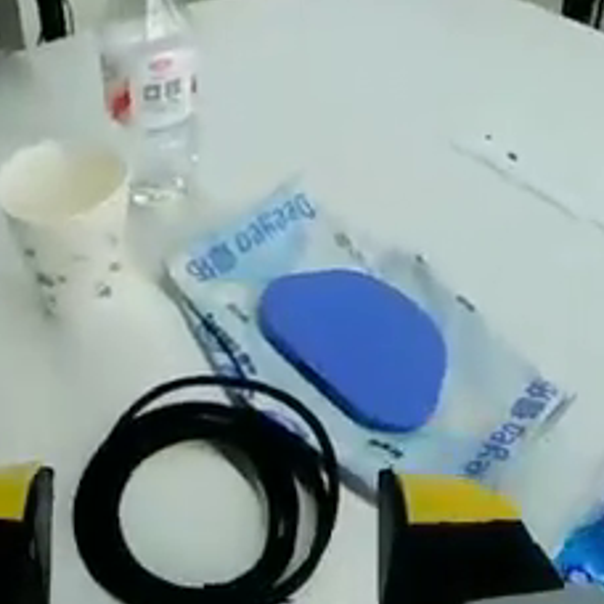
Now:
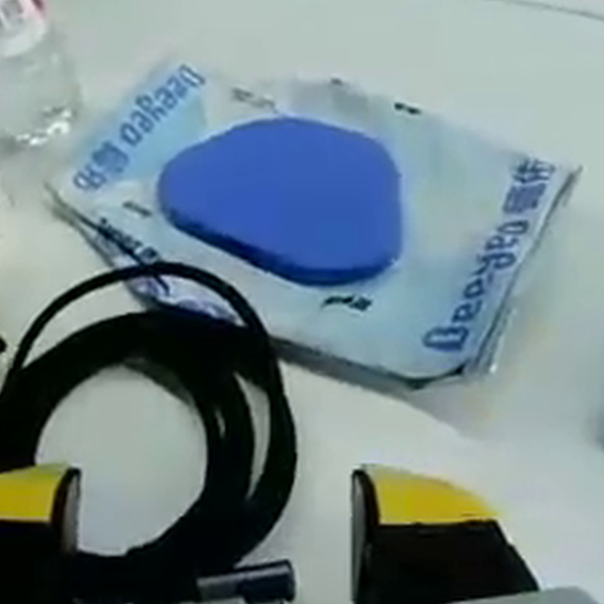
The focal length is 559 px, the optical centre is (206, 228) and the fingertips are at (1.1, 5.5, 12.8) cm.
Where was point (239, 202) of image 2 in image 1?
[322, 338]
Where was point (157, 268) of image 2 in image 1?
[253, 385]
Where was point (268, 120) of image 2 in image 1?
[358, 273]
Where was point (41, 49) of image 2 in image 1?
[179, 125]
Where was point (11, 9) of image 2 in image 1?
[172, 88]
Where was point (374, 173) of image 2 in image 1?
[427, 350]
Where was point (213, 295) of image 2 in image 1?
[292, 413]
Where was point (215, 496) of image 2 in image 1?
[264, 567]
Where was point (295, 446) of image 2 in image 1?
[328, 542]
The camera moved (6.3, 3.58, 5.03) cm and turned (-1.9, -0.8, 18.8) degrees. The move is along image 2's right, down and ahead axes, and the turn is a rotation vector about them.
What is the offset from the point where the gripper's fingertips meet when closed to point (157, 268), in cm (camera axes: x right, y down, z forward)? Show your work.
In image 1: (253, 385)
Lens distortion: small
Corrected for the turn = (253, 385) rotated by (1.9, 0.8, -18.8) degrees = (305, 341)
Parallax in x = 305 - 157 = 148 px
Pixels from centre = 305 - 206 = 99 px
Depth = (focal length · move right - pixels from centre · move ahead) / parallax = (559 · 6.3 - 99 · 5.03) / 148 = (3521.7 - 497.97) / 148 = 3023.73 / 148 = 20.4 cm
Right of the camera = (x - centre x) · depth / focal length = (157 - 206) · 20.4 / 559 = -1.8 cm
Down from the camera = (y - centre y) · depth / focal length = (268 - 228) · 20.4 / 559 = 1.5 cm
From the fingertips = (right, down, depth) - fingertips = (-1.8, 1.5, 20.4) - (1.1, 5.5, 12.8) = (-2.9, -4.0, 7.6) cm
If I closed now, would that point be between the fingertips? no
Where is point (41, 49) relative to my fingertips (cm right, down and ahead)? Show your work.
In image 1: (179, 125)
Lens distortion: too large to triangulate
Depth ≈ 30.1 cm
Right of the camera ≈ -9.6 cm
Down from the camera ≈ -10.4 cm
From the fingertips = (right, down, depth) - fingertips = (-9.6, -10.4, 30.1) - (1.1, 5.5, 12.8) = (-10.7, -15.9, 17.3) cm
If I closed now, would that point be between the fingertips? no
